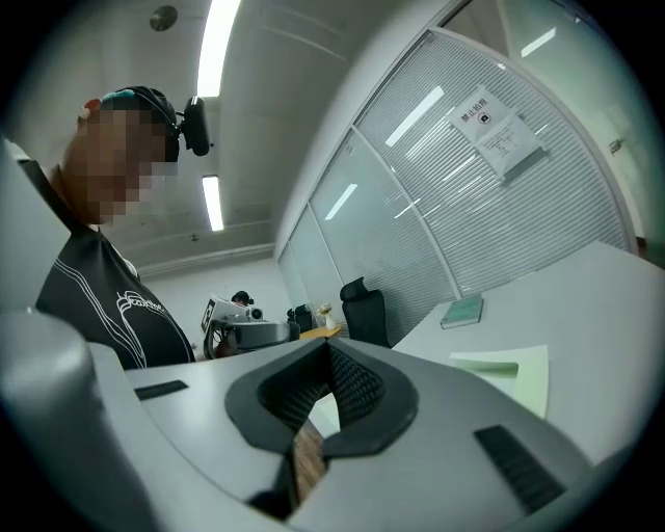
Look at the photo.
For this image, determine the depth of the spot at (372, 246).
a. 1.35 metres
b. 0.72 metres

a.

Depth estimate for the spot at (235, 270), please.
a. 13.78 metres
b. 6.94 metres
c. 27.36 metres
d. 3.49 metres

d.

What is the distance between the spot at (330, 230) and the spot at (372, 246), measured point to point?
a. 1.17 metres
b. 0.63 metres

b.

